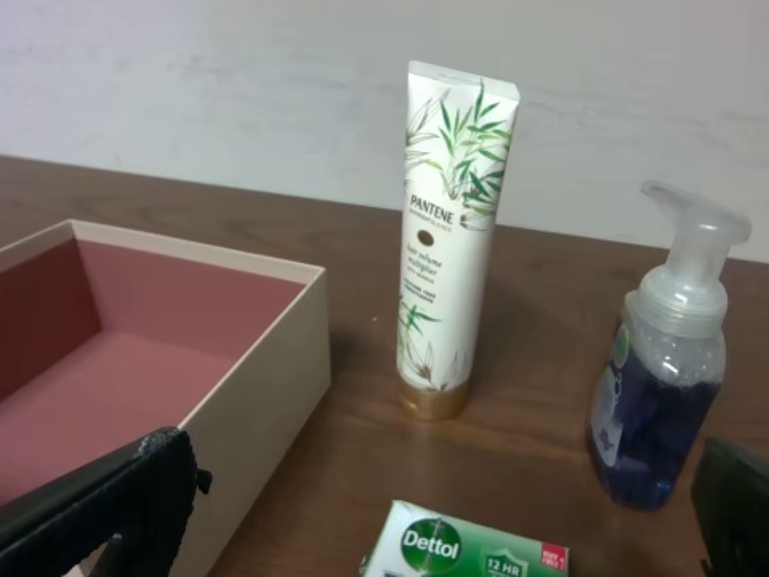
Prompt: If the tube were stacked directly on top of the bottle located at [660, 379], which way would the tube have to shift sideways in the image: right or left?
Response: right

Prompt: If the wrist camera were rolled a half turn about its viewing axis before the shot, which side of the bottle located at [660, 379] would the tube appear on, right or left?
Response: right

